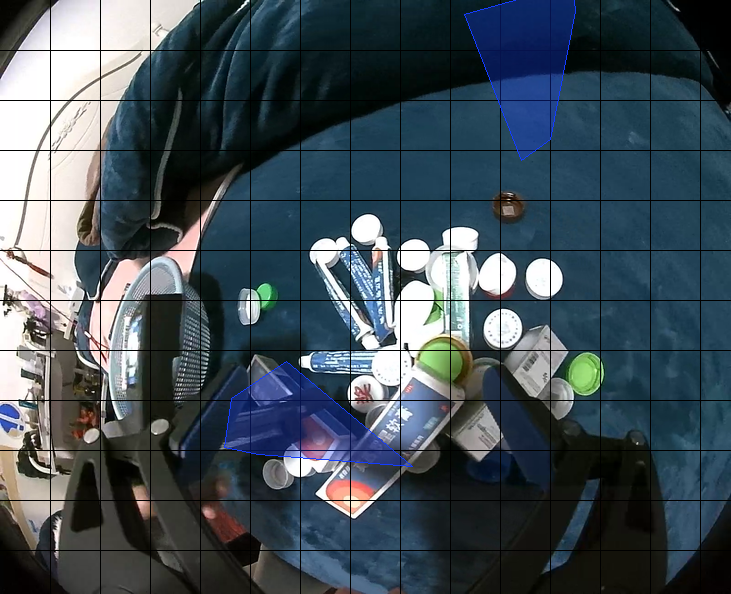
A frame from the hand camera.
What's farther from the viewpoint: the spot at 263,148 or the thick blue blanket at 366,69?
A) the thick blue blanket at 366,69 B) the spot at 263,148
B

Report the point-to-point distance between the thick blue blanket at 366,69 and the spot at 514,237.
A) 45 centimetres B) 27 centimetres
B

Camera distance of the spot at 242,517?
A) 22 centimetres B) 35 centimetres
A

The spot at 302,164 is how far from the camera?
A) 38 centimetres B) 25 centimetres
A

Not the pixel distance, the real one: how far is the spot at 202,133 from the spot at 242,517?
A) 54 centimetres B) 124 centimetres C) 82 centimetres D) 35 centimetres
A

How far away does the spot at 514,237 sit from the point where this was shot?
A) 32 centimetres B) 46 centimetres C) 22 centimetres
C

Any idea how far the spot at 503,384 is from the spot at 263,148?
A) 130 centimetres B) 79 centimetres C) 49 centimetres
C

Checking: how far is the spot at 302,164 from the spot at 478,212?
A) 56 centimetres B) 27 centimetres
B

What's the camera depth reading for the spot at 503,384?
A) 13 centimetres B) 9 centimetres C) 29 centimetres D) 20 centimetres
B

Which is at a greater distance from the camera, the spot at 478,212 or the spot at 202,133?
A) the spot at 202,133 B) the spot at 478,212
A

